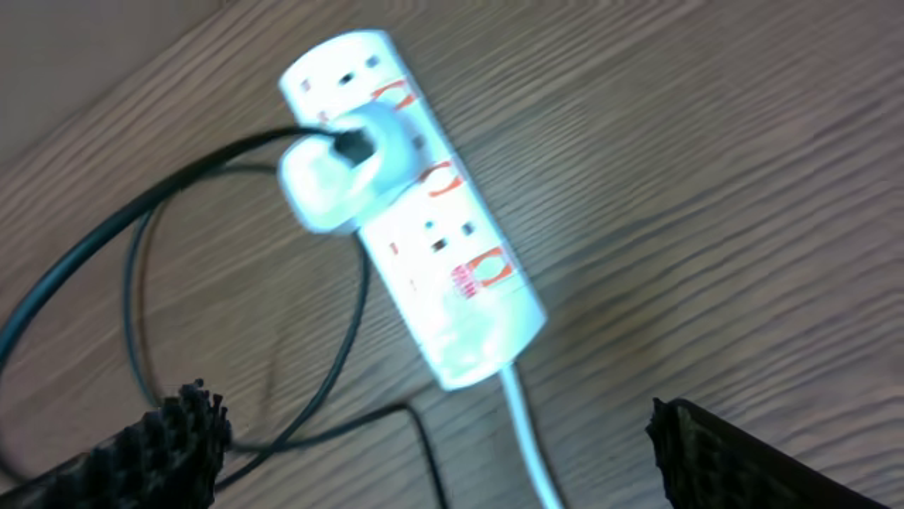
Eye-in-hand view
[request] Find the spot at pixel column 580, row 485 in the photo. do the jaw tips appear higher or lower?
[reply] Higher
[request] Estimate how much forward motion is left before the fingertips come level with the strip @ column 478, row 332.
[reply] Approx. 131 mm
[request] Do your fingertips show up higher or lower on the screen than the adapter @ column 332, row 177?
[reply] Lower
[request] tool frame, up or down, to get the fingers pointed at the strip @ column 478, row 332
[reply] Down
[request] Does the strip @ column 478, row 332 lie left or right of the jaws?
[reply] Right
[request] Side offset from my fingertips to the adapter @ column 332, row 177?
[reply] Left: 58 mm
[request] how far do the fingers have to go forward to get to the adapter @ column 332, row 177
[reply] Approx. 149 mm
